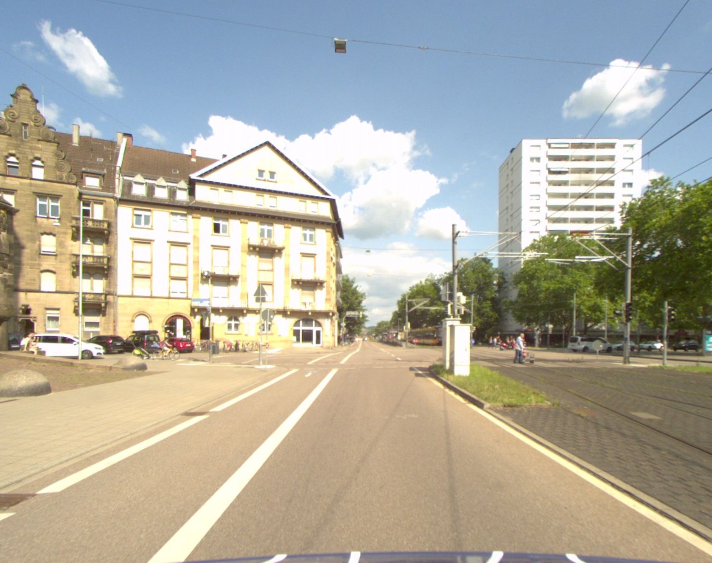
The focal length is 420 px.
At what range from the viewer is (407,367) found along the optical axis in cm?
2118

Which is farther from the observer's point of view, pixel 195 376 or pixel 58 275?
pixel 58 275

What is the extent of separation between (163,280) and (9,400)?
1440 inches

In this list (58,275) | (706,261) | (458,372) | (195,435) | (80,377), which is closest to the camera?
(195,435)

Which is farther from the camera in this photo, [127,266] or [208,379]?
[127,266]

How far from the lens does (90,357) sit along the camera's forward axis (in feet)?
92.4

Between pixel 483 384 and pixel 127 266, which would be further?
pixel 127 266

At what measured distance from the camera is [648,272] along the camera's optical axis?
42144 millimetres

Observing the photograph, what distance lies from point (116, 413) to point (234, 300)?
38915 mm

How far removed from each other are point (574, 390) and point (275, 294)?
1599 inches

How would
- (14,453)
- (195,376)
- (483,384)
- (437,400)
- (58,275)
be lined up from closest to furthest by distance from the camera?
(14,453)
(437,400)
(483,384)
(195,376)
(58,275)

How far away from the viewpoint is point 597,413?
328 inches

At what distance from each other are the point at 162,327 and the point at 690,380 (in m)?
43.6

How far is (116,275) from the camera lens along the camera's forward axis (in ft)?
141

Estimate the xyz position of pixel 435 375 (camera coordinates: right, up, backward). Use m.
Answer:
(3.04, -3.63, -15.72)

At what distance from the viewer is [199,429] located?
793cm

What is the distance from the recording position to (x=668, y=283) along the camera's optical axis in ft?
154

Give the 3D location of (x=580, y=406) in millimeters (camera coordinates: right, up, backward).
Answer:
(5051, -2829, -9133)

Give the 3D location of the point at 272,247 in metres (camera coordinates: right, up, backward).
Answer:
(-9.45, 3.60, -48.91)

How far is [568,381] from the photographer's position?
14771 millimetres

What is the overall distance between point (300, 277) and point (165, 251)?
48.1 ft

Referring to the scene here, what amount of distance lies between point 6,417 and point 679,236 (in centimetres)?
5455

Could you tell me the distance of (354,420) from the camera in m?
8.33
